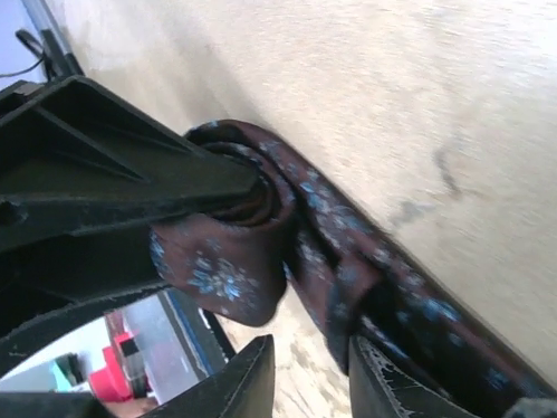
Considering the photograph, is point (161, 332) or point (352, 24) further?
point (161, 332)

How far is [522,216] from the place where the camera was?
9.9 centimetres

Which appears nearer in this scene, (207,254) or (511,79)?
(511,79)

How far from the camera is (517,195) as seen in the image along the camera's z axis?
0.10 meters

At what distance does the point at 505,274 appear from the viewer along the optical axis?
10.8 cm

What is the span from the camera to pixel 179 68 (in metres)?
0.26

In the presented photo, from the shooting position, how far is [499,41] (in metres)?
0.09

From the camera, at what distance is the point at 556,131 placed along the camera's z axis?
3.43 inches

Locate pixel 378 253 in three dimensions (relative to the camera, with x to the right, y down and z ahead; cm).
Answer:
(3.1, 1.3, 14.5)

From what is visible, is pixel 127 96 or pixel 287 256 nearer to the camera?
pixel 287 256

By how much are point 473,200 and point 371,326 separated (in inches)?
2.50

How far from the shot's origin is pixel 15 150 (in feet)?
0.54

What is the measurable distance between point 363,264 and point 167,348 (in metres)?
0.47

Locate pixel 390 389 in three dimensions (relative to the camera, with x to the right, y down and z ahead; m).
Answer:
(0.022, 0.035, 0.091)

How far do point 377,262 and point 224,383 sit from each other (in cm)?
6.7

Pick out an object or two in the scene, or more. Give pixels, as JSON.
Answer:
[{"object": "tie", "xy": [392, 286]}]

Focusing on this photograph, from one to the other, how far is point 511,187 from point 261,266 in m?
0.09

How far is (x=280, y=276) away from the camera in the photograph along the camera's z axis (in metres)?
0.17
